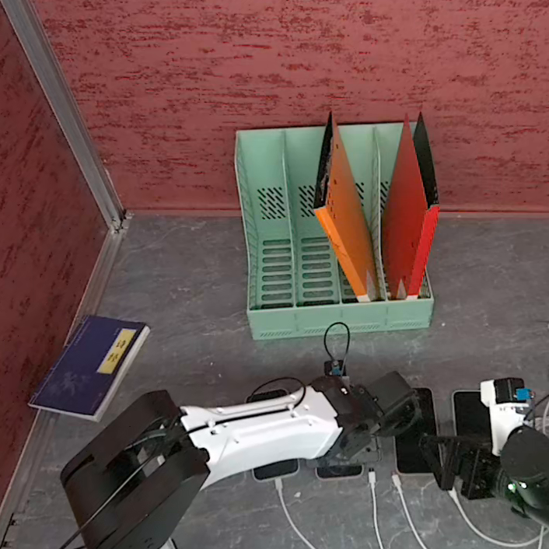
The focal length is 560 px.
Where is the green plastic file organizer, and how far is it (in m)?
(296, 284), 1.113 m
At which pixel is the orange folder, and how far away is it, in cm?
(337, 208), 85.8 cm
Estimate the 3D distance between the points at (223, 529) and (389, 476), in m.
0.258
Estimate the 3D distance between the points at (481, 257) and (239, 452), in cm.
77.7
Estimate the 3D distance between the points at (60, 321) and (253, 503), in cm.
52.5
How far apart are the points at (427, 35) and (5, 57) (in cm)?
68.0
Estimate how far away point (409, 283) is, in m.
0.967
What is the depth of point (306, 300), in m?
1.078
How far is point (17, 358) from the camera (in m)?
0.929
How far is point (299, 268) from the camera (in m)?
1.135
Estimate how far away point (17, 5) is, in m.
0.890
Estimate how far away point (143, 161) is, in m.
1.161
